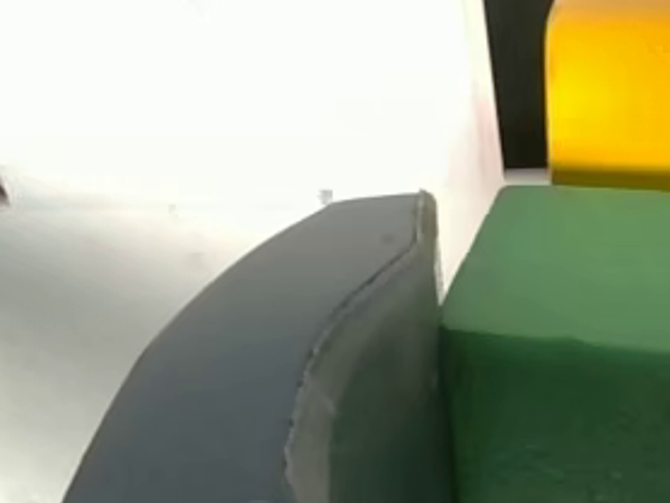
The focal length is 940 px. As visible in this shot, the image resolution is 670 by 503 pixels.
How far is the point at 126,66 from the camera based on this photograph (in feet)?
0.901

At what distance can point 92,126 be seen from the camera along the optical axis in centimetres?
28.9

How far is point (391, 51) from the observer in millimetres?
248

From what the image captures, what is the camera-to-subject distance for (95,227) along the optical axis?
0.308 m

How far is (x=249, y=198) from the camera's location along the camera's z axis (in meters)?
0.285

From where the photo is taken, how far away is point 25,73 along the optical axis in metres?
0.287

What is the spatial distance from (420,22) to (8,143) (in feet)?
0.451

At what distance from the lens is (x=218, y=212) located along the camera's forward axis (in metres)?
0.291

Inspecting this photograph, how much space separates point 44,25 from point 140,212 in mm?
61

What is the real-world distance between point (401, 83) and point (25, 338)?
17.4cm

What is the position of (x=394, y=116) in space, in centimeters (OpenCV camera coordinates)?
(1.7, -3.6, 25.7)

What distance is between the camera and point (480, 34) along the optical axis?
238mm

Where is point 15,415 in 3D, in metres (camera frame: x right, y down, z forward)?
(-0.119, 0.062, 0.367)

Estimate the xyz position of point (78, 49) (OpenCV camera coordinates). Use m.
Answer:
(-0.071, -0.057, 0.277)

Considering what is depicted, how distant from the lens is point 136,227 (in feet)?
0.995
